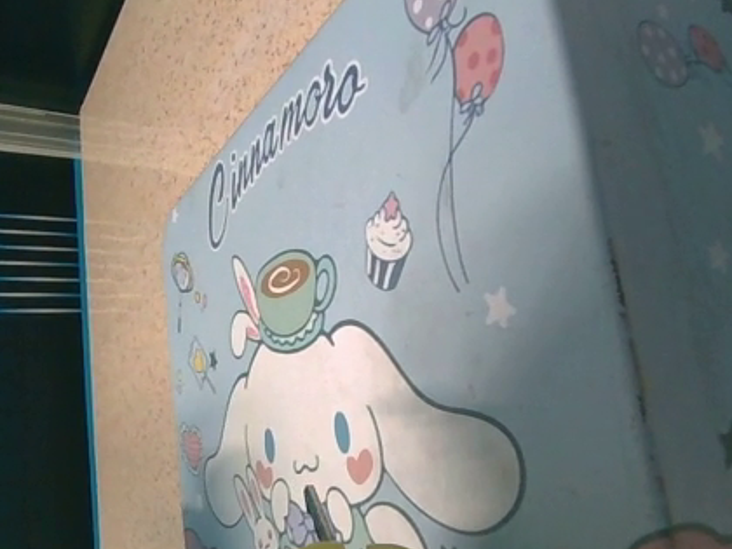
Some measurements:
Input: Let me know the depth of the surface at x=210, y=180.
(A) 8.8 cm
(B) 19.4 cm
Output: (B) 19.4 cm
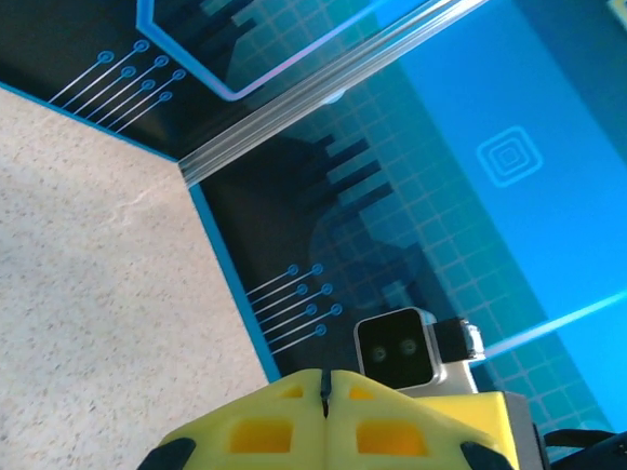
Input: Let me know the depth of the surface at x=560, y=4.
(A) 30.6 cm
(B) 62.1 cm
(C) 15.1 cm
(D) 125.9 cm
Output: (B) 62.1 cm
